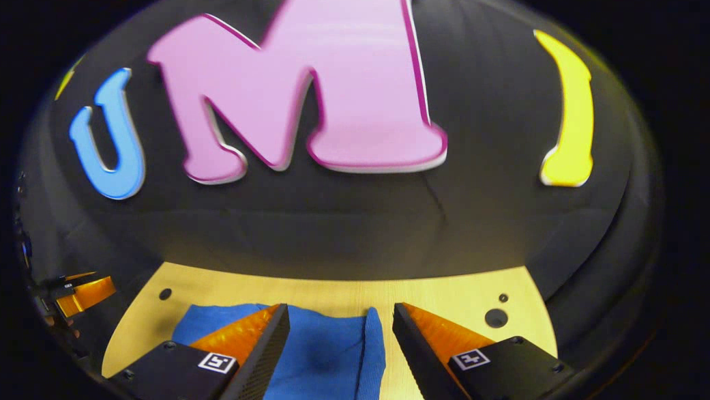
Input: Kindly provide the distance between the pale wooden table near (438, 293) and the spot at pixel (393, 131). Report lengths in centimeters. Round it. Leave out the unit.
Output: 39
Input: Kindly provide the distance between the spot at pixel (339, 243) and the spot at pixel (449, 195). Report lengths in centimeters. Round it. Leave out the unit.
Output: 20
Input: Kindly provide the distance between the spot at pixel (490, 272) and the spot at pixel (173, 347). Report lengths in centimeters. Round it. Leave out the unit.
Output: 59
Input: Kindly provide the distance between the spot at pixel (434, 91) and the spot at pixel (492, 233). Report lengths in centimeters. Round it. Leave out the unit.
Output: 29
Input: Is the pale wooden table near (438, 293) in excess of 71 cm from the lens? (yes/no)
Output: no
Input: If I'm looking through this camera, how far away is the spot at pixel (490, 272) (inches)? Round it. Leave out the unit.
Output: 17
